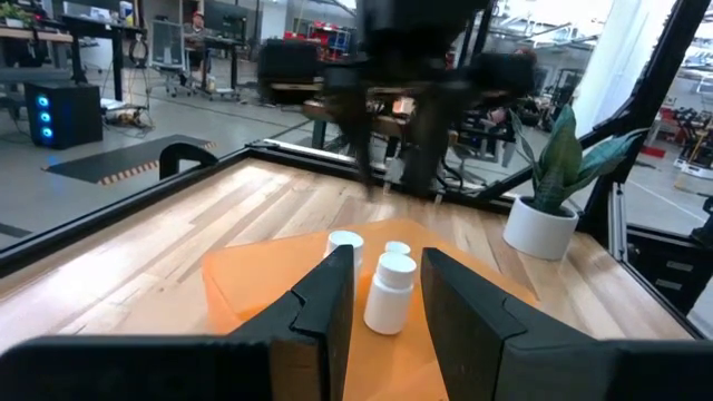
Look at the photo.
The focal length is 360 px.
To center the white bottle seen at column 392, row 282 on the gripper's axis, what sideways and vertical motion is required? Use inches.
Go 0.8 in to the right and 5.0 in down.

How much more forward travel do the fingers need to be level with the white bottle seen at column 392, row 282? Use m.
0.195 m in the pointing direction.

